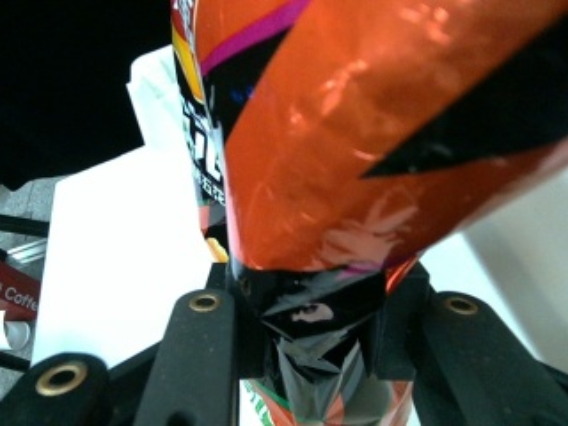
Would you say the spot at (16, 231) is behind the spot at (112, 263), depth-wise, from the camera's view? Yes
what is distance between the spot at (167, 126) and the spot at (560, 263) 26.4 centimeters
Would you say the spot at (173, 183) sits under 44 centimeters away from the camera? Yes
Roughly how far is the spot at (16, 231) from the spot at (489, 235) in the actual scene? 131.8 centimeters
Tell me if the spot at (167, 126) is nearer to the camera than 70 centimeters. Yes
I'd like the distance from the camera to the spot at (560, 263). 20.3 centimeters
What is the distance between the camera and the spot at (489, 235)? 22.2 centimeters
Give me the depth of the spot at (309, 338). 7.4 centimeters
